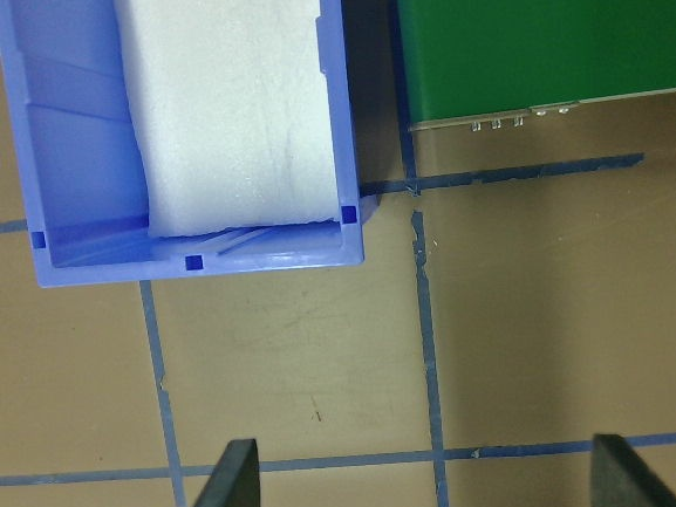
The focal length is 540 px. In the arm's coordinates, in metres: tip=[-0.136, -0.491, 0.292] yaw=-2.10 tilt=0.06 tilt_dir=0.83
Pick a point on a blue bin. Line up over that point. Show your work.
Blue bin: pixel (79, 158)
Spot straight below the gripper: (415, 286)
Gap right in the picture ≈ -0.222 m
Gap up in the picture ≈ 0.104 m
Picture right, in the arm's axes = (cos(yaw), sin(yaw)) = (cos(-2.10), sin(-2.10)) = (-0.505, -0.863)
Picture up, in the arm's axes = (-sin(yaw), cos(yaw)) = (0.863, -0.505)
Move = gap right · picture right + gap up · picture up = -0.222 · (-0.505, -0.863) + 0.104 · (0.863, -0.505) = (0.202, 0.139) m
Target = tip + move = (-0.136, -0.491) + (0.202, 0.139) = (0.066, -0.352) m
Length of the move = √(0.202² + 0.139²) = 0.245 m
Already lined up (within 0.02 m)? 0.245 ≥ 0.02, so no
